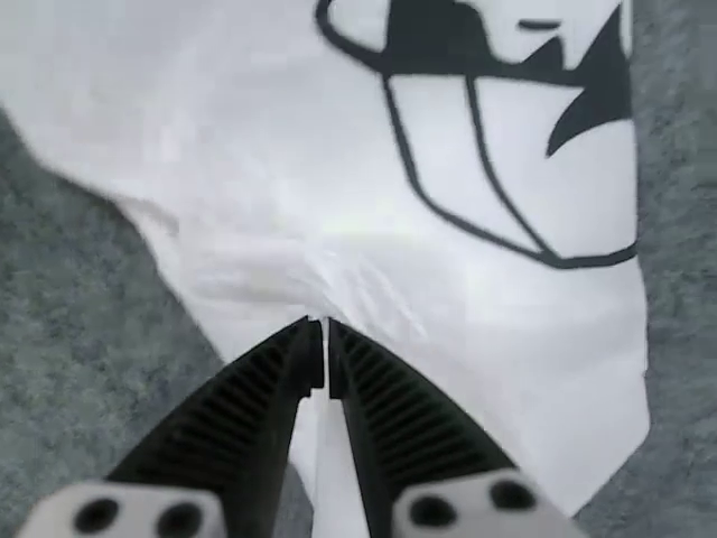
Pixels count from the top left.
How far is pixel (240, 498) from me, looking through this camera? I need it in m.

About 0.078 m.

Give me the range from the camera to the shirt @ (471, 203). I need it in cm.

It's 14.0 cm away.

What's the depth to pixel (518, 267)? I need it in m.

0.146 m.

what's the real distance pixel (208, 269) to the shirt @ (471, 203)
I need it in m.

Roughly 0.076 m.

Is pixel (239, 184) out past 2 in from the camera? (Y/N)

Y

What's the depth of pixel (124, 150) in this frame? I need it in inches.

It's 5.6 in away.

